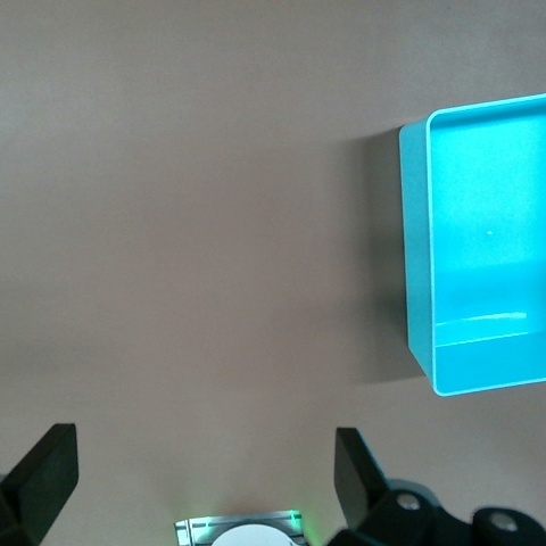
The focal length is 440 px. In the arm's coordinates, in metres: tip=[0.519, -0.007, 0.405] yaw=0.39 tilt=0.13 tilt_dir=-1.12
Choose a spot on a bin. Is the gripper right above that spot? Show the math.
Bin: pixel (419, 284)
Going straight down, the gripper lands at: (224, 241)
Error right in the picture: about 0.236 m
Error up in the picture: about -0.048 m
Picture right, in the arm's axes = (cos(yaw), sin(yaw)) = (cos(0.39), sin(0.39)) = (0.925, 0.380)
Picture up, in the arm's axes = (-sin(yaw), cos(yaw)) = (-0.380, 0.925)
Move = error right * picture right + error up * picture up = 0.236 * (0.925, 0.380) + (-0.048) * (-0.380, 0.925) = (0.237, 0.045) m
New position = tip + move = (0.519, -0.007) + (0.237, 0.045) = (0.756, 0.038) m
Length of the move = sqrt(0.237^2 + 0.045^2) = 0.241 m
Lined up (within 0.02 m)? 0.241 >= 0.02, so no
